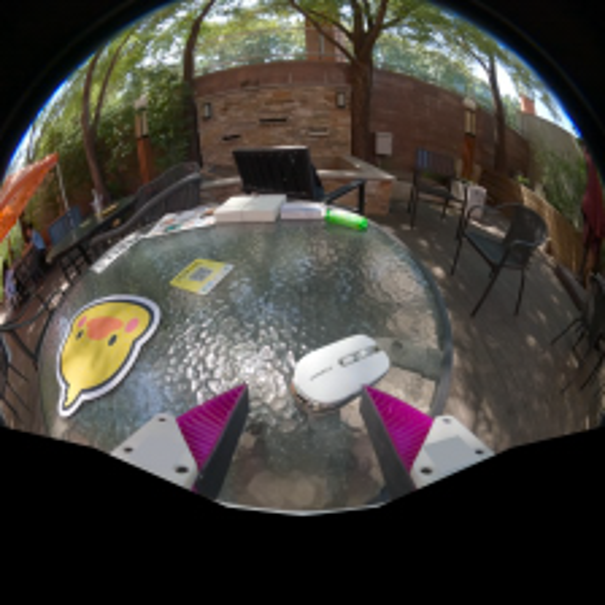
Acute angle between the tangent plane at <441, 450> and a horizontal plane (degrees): 39
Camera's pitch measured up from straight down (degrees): 47
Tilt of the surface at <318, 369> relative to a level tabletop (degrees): 3
